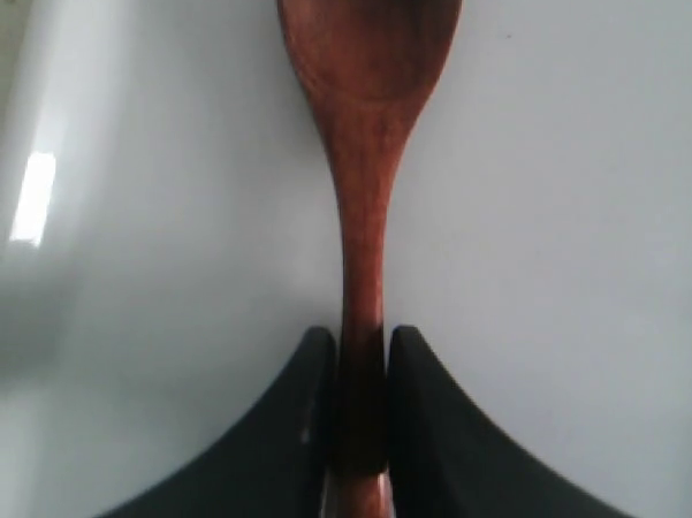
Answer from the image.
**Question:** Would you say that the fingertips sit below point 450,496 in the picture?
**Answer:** No.

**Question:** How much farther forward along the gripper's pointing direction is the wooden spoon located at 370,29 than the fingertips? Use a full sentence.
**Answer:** The approach-axis offset between the TCP and the wooden spoon located at 370,29 is 16mm.

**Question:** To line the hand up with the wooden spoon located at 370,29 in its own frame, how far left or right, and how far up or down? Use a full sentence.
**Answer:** Aligning the claw with the wooden spoon located at 370,29 in the gripper frame takes 2mm right and 68mm up.

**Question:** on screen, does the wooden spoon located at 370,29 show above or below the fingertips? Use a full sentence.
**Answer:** In the image, the wooden spoon located at 370,29 is above the fingertips.

